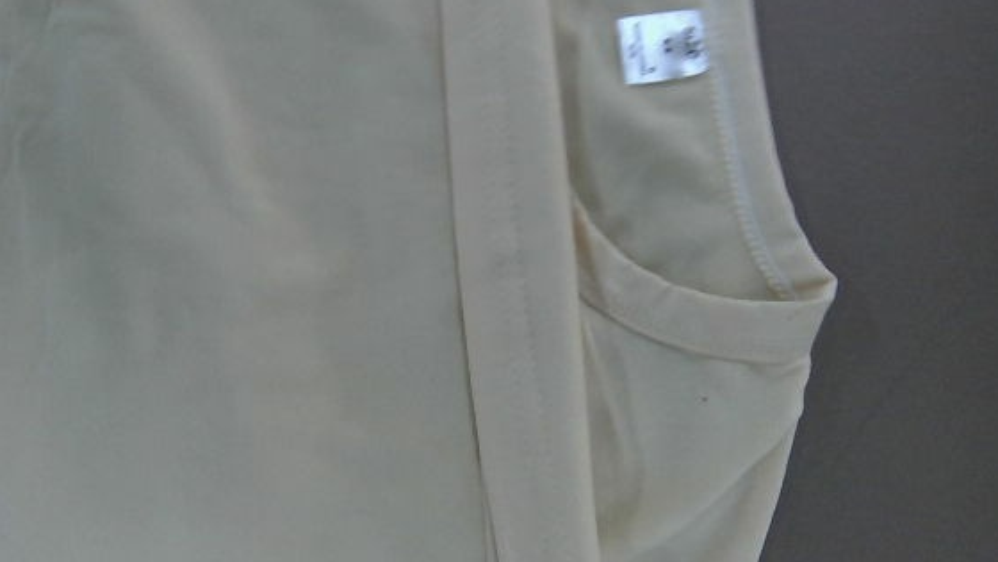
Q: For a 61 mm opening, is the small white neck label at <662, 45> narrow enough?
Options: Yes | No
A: Yes
